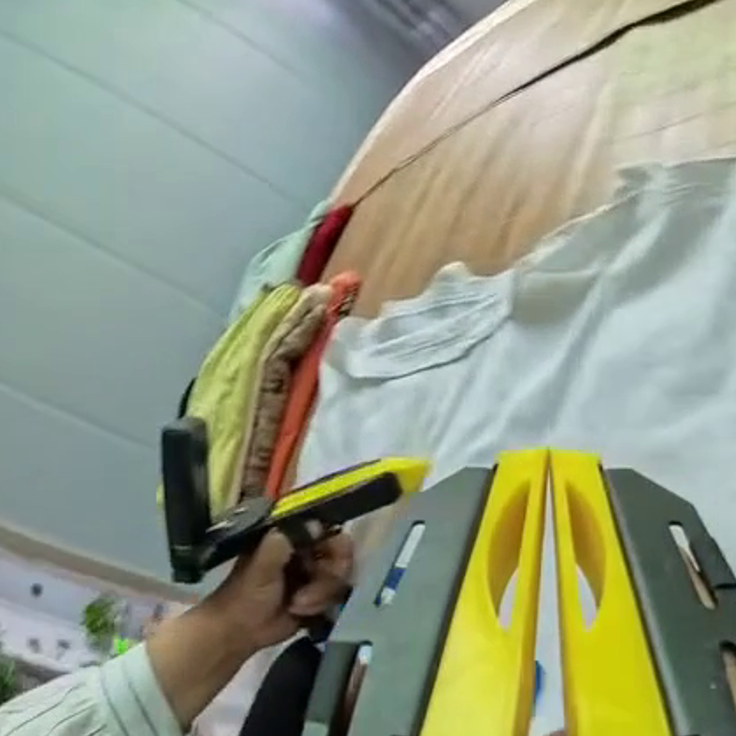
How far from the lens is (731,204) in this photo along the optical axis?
0.21m

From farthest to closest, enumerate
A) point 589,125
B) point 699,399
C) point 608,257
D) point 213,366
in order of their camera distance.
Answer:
point 213,366
point 589,125
point 608,257
point 699,399

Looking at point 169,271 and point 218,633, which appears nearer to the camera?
point 218,633

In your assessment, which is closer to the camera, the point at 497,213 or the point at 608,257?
the point at 608,257

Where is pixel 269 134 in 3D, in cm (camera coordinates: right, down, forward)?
(-45.5, -95.2, 200.7)

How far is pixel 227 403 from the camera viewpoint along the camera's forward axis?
70.0cm

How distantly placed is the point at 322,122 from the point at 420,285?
6.015ft

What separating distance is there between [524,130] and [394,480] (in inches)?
18.53

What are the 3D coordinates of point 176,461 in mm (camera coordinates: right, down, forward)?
(-132, 56, 331)

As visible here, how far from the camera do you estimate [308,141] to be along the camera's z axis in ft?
6.80

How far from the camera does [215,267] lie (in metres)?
1.90

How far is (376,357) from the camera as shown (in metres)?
0.52

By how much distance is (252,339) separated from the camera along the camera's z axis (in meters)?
0.71

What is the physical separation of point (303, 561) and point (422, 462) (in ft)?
0.36

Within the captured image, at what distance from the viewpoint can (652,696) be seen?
0.05m

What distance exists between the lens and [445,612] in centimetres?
7.2

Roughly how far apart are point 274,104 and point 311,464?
194.7 centimetres

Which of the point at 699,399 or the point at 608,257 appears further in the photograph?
the point at 608,257

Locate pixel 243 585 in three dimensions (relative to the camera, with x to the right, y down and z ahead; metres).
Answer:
(-0.097, 0.147, 0.335)

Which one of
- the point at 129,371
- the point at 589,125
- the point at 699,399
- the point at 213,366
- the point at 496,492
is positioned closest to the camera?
the point at 496,492

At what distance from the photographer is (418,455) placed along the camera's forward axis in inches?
14.67

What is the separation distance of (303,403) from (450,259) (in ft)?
0.94

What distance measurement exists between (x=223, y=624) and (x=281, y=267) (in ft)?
2.81
